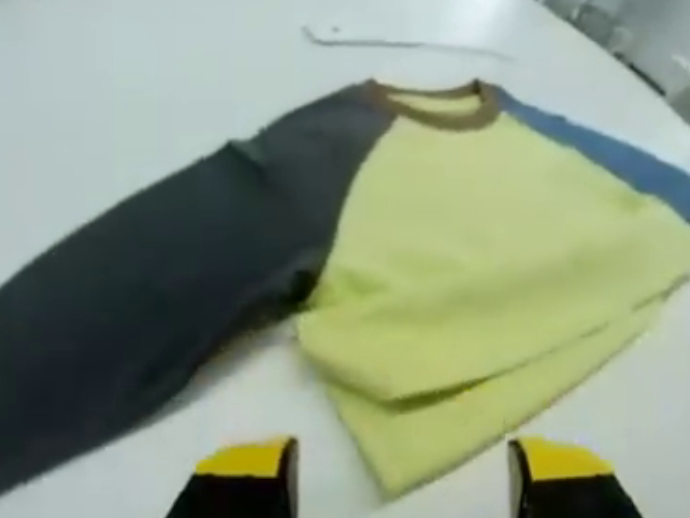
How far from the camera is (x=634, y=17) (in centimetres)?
308.9

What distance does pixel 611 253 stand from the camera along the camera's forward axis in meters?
0.248

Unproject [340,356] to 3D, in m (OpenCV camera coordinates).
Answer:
(-0.003, 0.042, 0.167)

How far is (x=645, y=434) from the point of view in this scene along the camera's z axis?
17.3 centimetres

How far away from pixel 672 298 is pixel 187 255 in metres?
0.355

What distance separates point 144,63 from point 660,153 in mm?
639

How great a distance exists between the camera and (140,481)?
13.2cm

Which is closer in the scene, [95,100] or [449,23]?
[95,100]

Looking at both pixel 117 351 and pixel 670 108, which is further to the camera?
pixel 670 108

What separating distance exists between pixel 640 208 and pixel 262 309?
33.6 cm

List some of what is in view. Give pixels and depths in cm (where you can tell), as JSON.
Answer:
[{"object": "white table", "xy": [65, 55]}, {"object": "brown collar", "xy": [432, 108], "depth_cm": 32.1}]

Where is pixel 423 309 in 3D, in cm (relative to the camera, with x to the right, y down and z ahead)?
(3.8, 2.5, 19.3)

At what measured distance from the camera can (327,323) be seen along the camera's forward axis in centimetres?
17.7

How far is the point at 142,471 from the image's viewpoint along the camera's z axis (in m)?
0.135

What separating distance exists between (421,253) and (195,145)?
16.6 centimetres

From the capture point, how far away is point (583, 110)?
421 mm

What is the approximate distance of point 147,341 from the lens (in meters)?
0.165

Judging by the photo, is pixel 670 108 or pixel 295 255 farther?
pixel 670 108
